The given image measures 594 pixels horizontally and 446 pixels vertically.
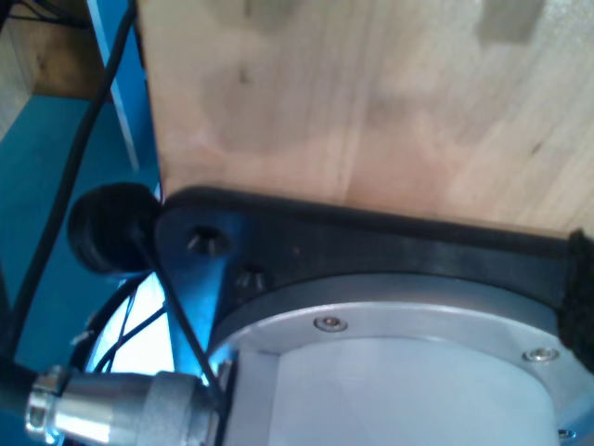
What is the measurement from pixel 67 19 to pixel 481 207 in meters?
1.191

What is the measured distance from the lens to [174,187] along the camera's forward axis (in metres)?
0.125

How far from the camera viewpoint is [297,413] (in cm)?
15.0

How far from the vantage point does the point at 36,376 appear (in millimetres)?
151

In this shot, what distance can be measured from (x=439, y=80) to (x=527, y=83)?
14mm

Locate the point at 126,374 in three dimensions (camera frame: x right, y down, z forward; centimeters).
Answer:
(-4.5, 4.0, 15.3)

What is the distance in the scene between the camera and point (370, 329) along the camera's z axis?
0.137 metres

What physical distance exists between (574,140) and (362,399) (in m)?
0.078

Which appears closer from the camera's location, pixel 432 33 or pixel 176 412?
pixel 432 33

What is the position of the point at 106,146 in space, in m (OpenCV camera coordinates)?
(-0.396, -0.169, 1.195)

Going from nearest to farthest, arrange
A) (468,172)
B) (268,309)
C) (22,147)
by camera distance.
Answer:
(468,172) < (268,309) < (22,147)

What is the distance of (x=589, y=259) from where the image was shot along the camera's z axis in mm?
121

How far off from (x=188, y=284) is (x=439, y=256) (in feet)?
0.210

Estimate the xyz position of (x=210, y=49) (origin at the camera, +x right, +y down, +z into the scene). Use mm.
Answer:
(-15, -30, 97)

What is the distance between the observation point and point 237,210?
4.79 inches

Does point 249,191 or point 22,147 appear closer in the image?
point 249,191

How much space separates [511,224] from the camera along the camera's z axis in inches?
4.81

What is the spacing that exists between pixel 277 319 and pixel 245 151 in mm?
45

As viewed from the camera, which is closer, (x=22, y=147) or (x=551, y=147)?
(x=551, y=147)

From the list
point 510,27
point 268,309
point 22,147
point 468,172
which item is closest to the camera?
point 510,27

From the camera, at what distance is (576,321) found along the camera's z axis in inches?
4.95

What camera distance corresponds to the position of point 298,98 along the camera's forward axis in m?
0.103

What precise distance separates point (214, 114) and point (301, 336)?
2.48 inches
